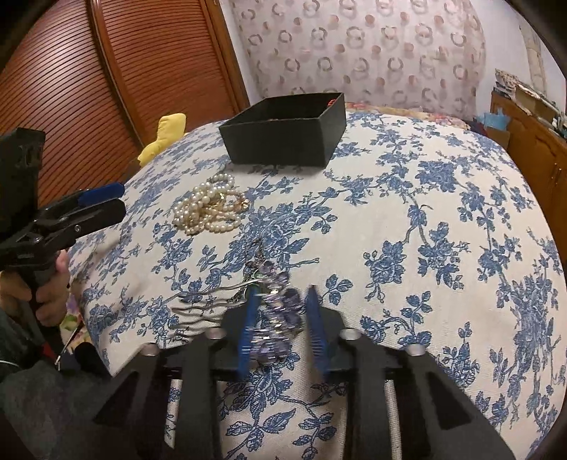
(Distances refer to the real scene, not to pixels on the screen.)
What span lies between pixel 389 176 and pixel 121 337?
29.1cm

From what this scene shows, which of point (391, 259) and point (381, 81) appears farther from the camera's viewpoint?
point (381, 81)

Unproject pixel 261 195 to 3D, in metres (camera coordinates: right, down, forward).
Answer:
(-0.021, -0.043, 0.214)

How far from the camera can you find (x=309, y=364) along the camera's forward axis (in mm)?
104

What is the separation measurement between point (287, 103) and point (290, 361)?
335 millimetres

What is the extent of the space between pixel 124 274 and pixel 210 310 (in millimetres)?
124

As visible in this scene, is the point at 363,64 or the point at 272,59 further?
the point at 272,59

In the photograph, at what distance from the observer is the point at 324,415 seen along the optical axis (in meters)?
0.083

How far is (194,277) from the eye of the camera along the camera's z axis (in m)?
0.162

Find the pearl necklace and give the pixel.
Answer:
(209,209)

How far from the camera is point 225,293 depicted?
146 mm

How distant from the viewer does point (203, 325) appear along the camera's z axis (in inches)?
5.19

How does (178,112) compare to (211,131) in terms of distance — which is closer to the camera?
(211,131)

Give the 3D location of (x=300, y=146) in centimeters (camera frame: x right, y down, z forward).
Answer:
(1.9, -9.7, 21.4)

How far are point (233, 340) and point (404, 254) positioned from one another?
0.402 feet

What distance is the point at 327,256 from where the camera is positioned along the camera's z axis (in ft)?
0.489

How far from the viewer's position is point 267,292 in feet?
0.430

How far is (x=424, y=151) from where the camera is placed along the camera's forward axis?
0.703ft
